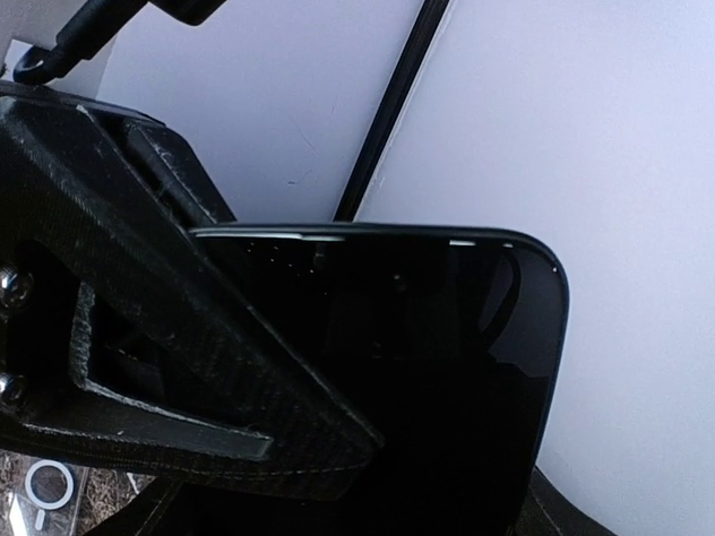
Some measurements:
depth of pixel (216, 80):
48.5 cm
camera-nearest of pixel (310, 95) and pixel (56, 444):
Pixel (56, 444)
camera range gap pixel (356, 141) over pixel (240, 123):
17.6 cm
range to pixel (378, 442):
6.3 cm
pixel (153, 163) z-depth:
6.9 cm
range pixel (153, 163) to pixel (356, 141):
70.6 cm
